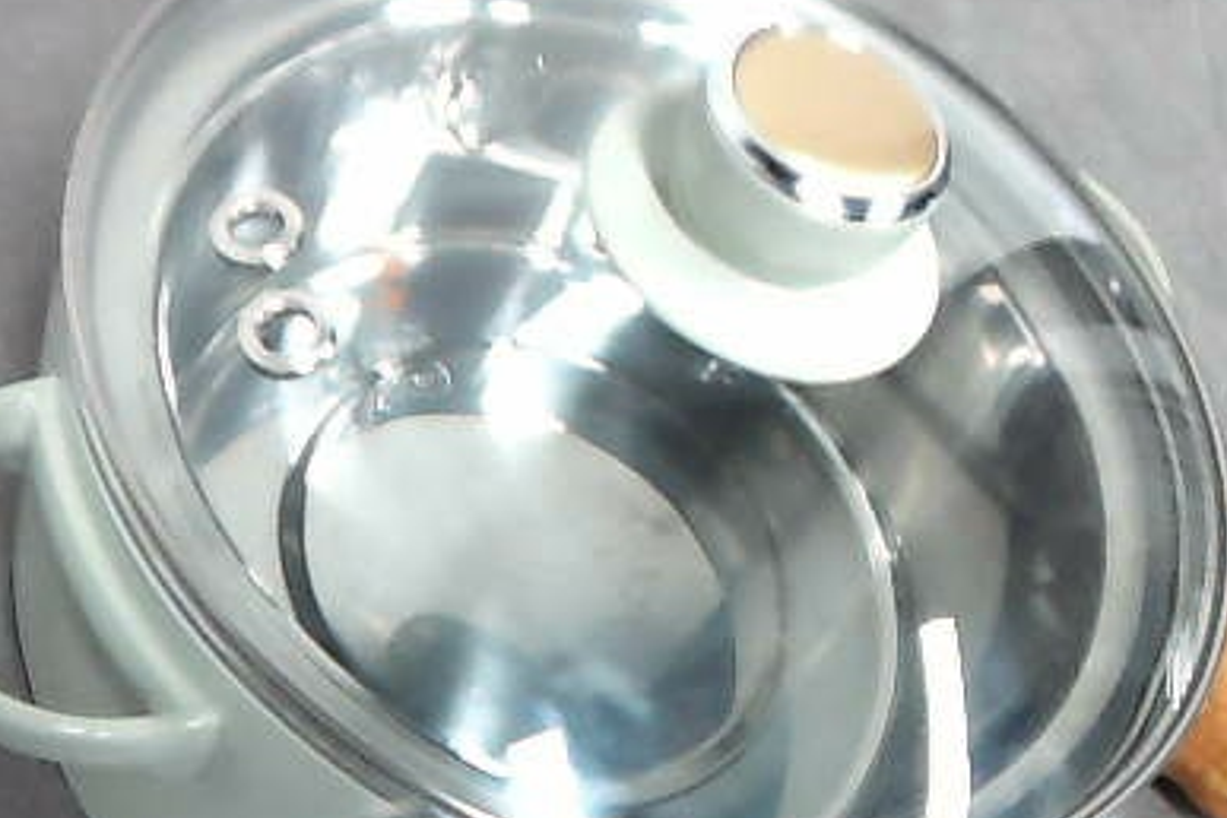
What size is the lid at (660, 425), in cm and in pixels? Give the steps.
True size: about 23.3 cm
Opposite edges: (124, 53), (1150, 766)
Size in pixels = sqrt((1150 - 124)^2 + (766 - 53)^2) = 1249 px
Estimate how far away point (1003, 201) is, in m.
0.346
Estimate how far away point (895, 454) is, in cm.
37.6
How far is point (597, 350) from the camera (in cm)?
39.4
